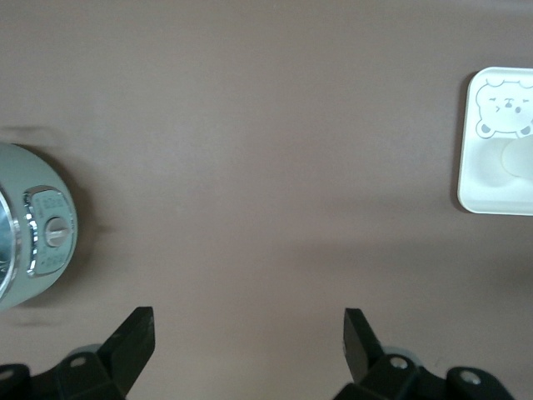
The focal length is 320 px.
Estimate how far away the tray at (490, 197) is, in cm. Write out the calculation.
True span: about 22.5 cm
Edge pixels: (495, 67), (495, 213)
Span in pixels = 213 - 67 = 146 px
Distance = focal length * true span / span in pixels = 320 * 22.5 / 146 = 49.3 cm
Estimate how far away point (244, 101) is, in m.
0.497
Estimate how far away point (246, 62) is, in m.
0.491
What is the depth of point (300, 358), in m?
0.536
